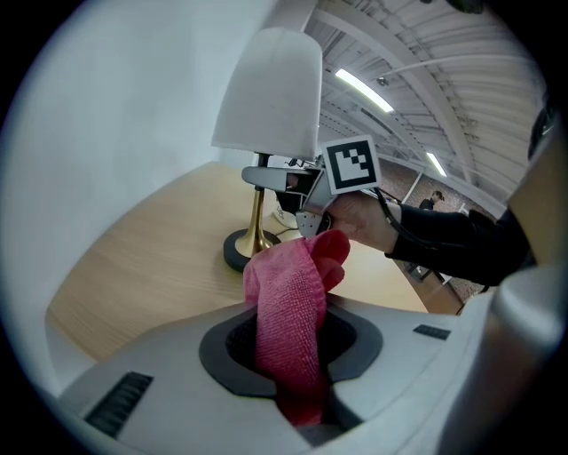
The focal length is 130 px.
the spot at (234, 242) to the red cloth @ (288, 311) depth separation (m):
0.210
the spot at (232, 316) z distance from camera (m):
0.067
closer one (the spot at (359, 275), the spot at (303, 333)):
spot at (303, 333)
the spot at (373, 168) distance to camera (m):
0.134
